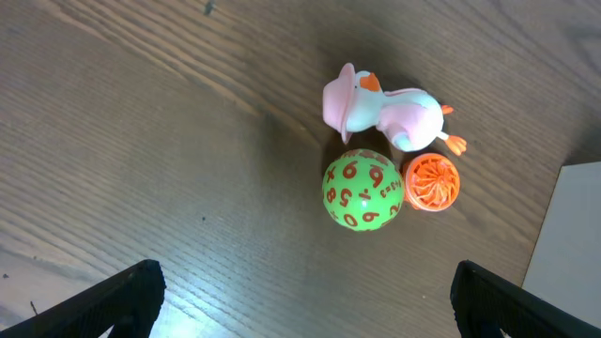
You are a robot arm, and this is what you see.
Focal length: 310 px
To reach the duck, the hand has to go right.
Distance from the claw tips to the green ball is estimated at 134mm.
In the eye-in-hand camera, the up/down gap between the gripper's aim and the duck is 4mm up.
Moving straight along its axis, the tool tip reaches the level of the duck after 175mm.
